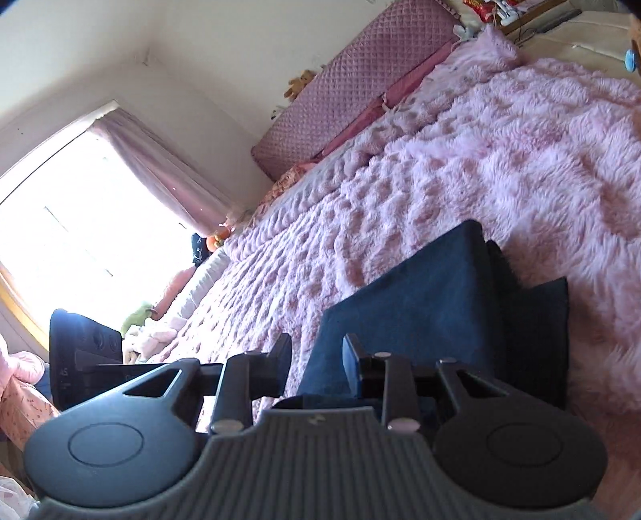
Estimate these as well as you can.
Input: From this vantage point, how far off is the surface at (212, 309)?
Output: Looks like 48.2 in.
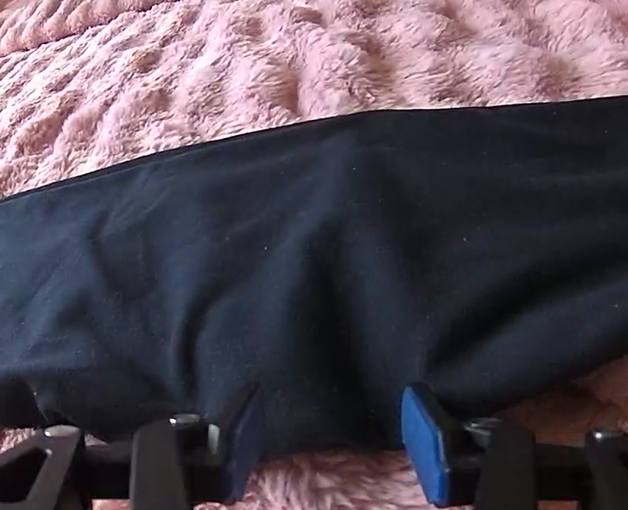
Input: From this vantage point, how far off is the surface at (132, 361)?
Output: Looks like 8.8 in.
